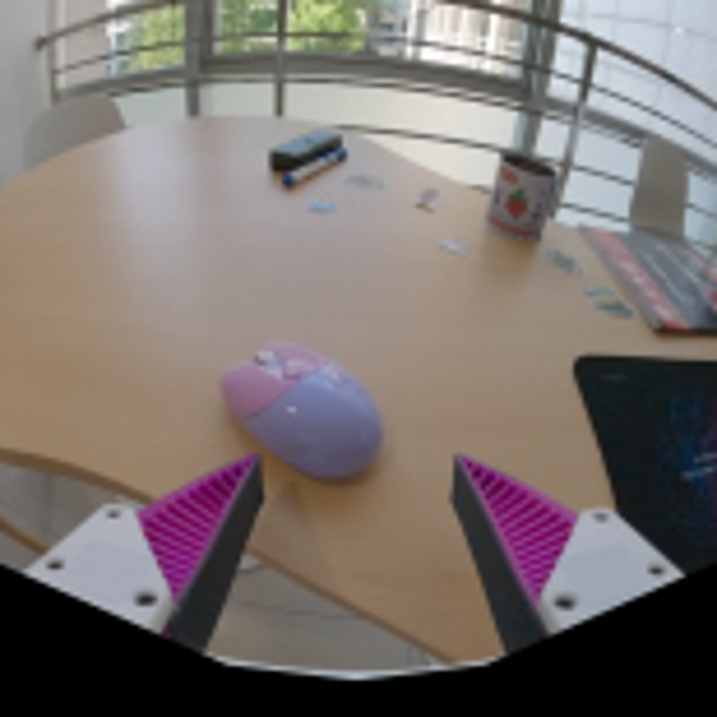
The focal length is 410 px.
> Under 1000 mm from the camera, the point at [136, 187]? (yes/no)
yes
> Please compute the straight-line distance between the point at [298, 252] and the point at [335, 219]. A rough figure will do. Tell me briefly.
I get 78 mm.
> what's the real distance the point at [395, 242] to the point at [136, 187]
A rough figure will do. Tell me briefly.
Roughly 370 mm in a straight line.
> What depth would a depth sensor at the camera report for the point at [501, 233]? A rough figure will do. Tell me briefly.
It's 425 mm away.
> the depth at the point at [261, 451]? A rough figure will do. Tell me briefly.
223 mm or so.
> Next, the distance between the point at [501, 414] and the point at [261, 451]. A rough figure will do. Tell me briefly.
~153 mm
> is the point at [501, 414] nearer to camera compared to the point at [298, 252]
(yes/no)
yes
